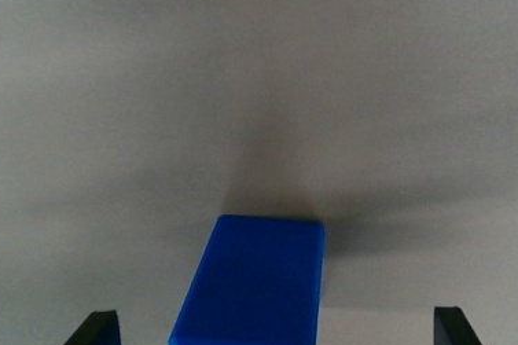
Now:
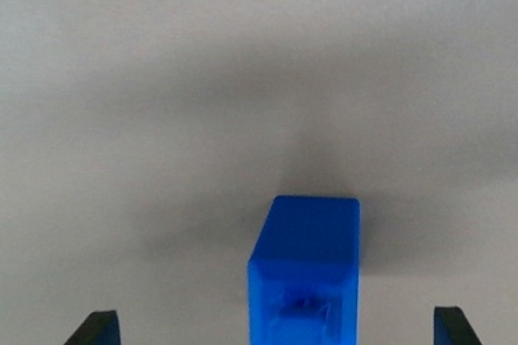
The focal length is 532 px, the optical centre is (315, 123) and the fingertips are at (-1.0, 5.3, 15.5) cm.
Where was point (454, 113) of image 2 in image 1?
[452, 124]
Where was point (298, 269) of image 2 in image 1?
out of view
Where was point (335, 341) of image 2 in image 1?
out of view
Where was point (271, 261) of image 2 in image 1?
[199, 342]
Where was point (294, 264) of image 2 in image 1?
out of view
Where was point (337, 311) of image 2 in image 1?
out of view
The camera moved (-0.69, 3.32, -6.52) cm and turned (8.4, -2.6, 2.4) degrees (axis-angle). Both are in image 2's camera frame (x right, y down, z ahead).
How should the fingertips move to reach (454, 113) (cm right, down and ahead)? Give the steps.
Match in image 1: (452, 124)
Lens distortion: small
With the camera's turn undone = (452, 124) rotated by (-8.4, 2.6, -2.4) degrees = (481, 197)
Parallax in y = 197 - 113 = 84 px
Pixels from centre = 197 - 123 = 74 px
Depth = (focal length * move down - pixels from centre * move ahead) / parallax = (532 * 3.32 - 74 * (-6.52)) / 84 = (1766.24 - (-482.48)) / 84 = 2248.72 / 84 = 26.8 cm
Right of the camera = (x - centre x) * depth / focal length = (454 - 315) * 26.8 / 532 = 7.0 cm
Down from the camera = (y - centre y) * depth / focal length = (113 - 123) * 26.8 / 532 = -0.5 cm
Offset = (right, down, depth) - fingertips = (7.0, -0.5, 26.8) - (-1.0, 5.3, 15.5) = (8.0, -5.8, 11.3) cm
Is that point where the fingertips would close? no
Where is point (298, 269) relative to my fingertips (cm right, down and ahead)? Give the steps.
Match in image 1: out of view, so can't triangulate
Estimated depth ≈ 21.1 cm
Right of the camera = (x - centre x) * depth / focal length = (298 - 315) * 21.1 / 532 = -0.7 cm
Down from the camera = (y - centre y) * depth / focal length = (269 - 123) * 21.1 / 532 = 5.8 cm
Offset = (right, down, depth) - fingertips = (-0.7, 5.8, 21.1) - (-1.0, 5.3, 15.5) = (0.3, 0.5, 5.6) cm
Is that point where the fingertips would close? no
